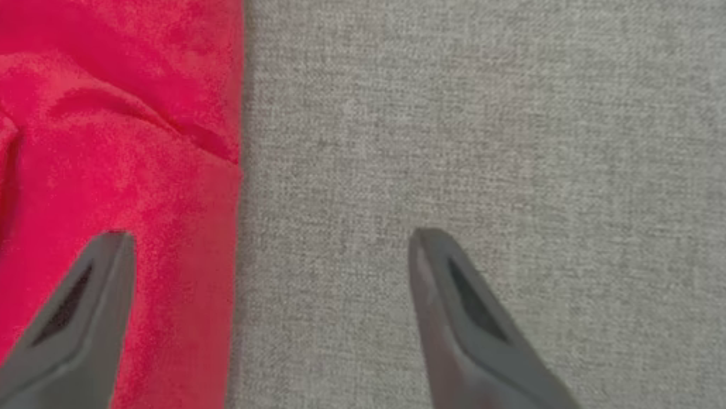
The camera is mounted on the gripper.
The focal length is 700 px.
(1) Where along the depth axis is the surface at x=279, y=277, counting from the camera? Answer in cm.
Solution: 16.1 centimetres.
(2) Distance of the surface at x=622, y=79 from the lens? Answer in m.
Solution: 0.154 metres.
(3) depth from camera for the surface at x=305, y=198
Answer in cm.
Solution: 16.0 centimetres.
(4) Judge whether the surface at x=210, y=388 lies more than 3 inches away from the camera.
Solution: Yes.
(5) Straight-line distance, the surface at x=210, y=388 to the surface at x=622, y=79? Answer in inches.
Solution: 4.4 inches.
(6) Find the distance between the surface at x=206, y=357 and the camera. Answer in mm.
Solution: 147 millimetres.
